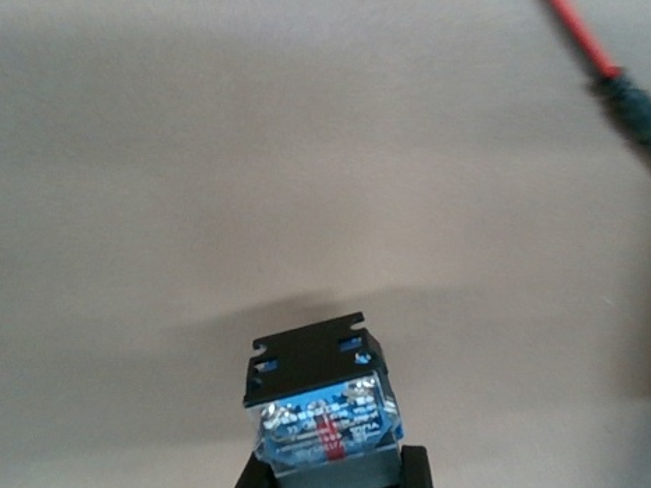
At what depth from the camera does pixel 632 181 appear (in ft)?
0.54

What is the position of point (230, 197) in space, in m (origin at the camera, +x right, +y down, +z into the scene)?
(-0.027, -0.013, 0.160)

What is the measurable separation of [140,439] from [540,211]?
0.16 metres

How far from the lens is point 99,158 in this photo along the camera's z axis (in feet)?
0.50

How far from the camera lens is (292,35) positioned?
144 millimetres

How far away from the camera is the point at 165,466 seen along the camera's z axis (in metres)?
0.20

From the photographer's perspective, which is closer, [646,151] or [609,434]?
[646,151]

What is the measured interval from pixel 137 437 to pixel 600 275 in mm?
171

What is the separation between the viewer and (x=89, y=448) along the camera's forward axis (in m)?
0.19

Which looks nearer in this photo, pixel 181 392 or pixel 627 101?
pixel 627 101

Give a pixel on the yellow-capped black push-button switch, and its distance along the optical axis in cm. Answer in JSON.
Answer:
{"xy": [329, 414], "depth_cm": 12.7}

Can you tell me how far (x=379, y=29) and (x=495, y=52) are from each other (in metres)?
0.03

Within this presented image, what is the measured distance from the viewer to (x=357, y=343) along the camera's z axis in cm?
13.9

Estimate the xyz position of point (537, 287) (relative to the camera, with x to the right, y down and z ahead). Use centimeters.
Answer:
(7.3, 1.5, 17.9)

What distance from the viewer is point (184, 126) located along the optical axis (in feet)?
0.49

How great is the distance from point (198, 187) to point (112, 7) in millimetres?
48

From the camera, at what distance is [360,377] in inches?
4.98

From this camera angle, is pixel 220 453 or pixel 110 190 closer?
pixel 110 190
